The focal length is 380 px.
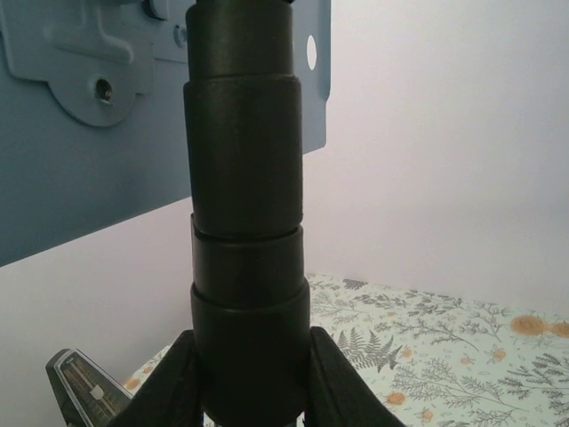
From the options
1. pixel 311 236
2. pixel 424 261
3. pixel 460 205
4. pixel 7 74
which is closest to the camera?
pixel 7 74

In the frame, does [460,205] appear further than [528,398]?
Yes

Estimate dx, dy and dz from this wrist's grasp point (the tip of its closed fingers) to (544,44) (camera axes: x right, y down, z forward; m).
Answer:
(0.268, -0.206, 0.314)

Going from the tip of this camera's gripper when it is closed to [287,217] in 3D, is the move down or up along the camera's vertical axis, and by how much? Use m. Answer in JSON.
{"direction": "up", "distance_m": 0.034}

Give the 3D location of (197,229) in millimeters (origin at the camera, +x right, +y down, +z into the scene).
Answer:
(-20, 4, 87)

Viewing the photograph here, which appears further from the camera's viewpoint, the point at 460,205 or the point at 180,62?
the point at 460,205

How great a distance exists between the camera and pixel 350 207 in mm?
704

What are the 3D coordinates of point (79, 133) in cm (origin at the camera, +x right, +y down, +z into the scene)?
(-5.1, -2.0, 9.1)

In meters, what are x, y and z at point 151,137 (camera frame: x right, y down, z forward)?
(-0.039, -0.022, 0.109)

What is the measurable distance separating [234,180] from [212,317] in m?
0.031

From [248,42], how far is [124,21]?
0.143 ft

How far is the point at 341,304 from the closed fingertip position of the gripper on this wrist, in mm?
670

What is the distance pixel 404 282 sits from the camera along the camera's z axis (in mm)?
713

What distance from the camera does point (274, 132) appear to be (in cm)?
8.0

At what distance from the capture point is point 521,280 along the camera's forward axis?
562 mm

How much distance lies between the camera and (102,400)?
1.738 ft

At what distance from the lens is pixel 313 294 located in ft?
2.636

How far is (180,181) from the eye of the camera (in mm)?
120

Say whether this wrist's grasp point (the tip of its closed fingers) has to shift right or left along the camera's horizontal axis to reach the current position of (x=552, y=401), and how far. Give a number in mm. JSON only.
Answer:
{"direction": "right", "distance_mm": 302}

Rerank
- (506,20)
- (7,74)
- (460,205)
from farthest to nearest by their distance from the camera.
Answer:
(460,205)
(506,20)
(7,74)

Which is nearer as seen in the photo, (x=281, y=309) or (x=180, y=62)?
(x=281, y=309)

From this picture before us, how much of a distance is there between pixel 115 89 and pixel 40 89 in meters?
0.019

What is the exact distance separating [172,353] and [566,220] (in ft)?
1.779

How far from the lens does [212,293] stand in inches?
3.30

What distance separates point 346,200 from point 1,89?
0.651 m

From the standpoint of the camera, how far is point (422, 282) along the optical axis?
68.4cm
